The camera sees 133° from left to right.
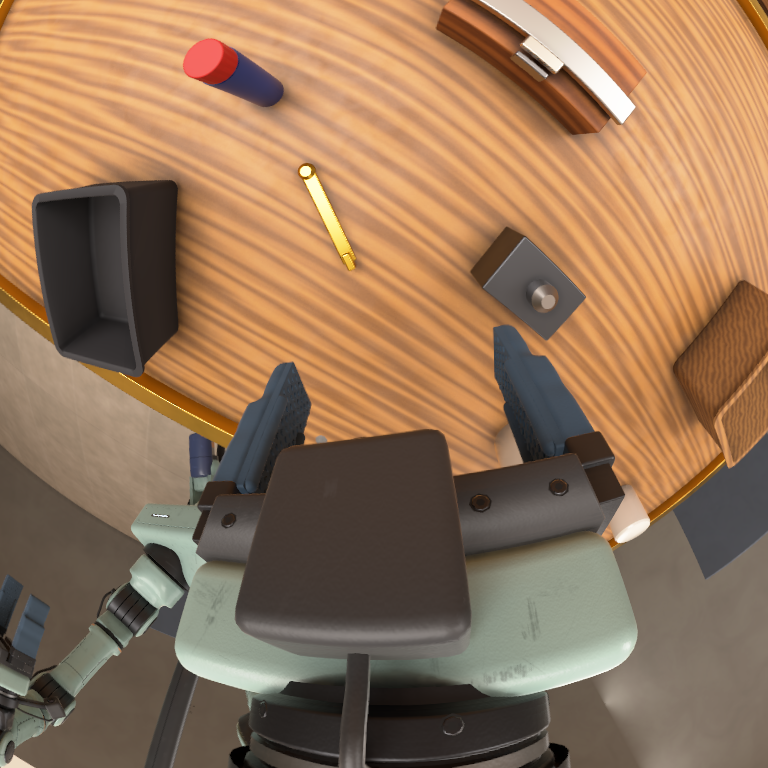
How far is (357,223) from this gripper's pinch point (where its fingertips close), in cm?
18.8

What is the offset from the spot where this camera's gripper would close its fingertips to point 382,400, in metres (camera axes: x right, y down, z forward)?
(-0.007, 0.028, 0.242)

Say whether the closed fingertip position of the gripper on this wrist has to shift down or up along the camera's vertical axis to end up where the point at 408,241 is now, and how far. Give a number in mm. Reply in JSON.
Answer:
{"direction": "up", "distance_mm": 125}

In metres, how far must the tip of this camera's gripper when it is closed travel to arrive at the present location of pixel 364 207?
0.191

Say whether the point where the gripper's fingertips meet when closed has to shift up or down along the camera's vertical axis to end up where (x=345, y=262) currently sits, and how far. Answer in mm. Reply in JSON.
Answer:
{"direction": "up", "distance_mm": 105}

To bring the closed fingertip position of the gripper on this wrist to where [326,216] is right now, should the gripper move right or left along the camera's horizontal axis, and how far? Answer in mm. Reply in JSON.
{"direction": "left", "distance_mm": 58}

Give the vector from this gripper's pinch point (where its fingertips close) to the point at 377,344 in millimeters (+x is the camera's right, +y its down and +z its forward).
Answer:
(-13, -35, 197)

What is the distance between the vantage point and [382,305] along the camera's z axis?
32.9 cm

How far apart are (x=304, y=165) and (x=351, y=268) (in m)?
0.107

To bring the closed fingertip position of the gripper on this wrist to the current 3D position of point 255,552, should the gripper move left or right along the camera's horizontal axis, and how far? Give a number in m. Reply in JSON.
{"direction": "left", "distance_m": 0.024}

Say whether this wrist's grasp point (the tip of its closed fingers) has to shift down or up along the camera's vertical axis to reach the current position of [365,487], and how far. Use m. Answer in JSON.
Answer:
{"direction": "down", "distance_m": 0.023}

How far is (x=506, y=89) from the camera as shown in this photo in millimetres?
197

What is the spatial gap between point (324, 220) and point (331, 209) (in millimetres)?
12

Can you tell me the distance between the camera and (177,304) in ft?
1.062

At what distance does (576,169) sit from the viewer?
23.4 cm

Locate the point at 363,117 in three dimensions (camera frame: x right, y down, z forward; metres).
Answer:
(-0.018, -0.230, 0.221)

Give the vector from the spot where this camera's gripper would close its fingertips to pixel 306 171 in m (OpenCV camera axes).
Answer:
(-0.073, -0.178, 0.085)

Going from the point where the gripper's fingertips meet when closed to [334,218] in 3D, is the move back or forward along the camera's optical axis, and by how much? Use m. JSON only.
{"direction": "forward", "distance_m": 0.115}

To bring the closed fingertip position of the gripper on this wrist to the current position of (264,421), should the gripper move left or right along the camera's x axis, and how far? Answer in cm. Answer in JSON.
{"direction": "left", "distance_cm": 5.2}
